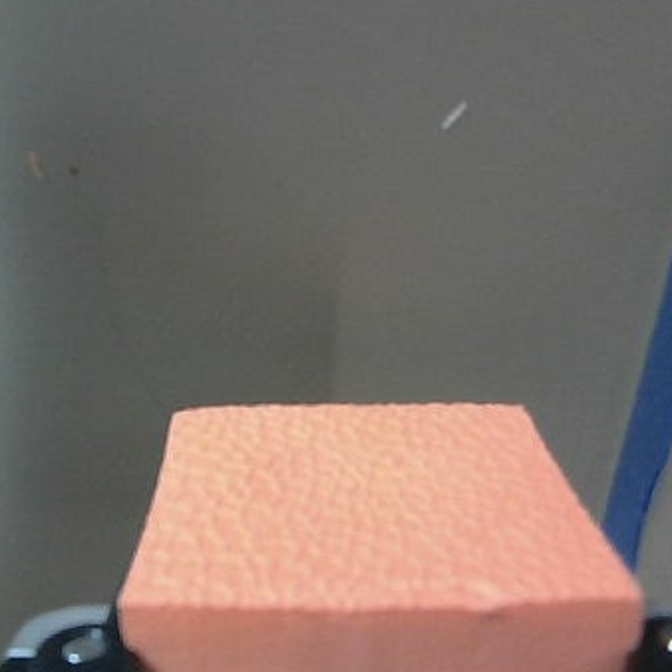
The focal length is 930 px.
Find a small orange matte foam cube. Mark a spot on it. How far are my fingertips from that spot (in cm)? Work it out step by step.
Where the fingertips would meet: at (355, 559), depth ~ 15.9 cm
Small orange matte foam cube: at (380, 615), depth ~ 10.2 cm
Forward = object depth - fingertip depth = 10.2 - 15.9 = -5.7 cm
Right of the fingertips ~ -0.1 cm
Down from the fingertips ~ -0.8 cm
Straight-line distance = sqrt(forward**2 + right**2 + down**2) = sqrt((-5.7)**2 + (-0.1)**2 + (-0.8)**2) = 5.8 cm
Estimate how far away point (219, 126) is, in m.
0.17
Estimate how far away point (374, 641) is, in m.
0.10
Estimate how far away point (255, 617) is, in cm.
10.3
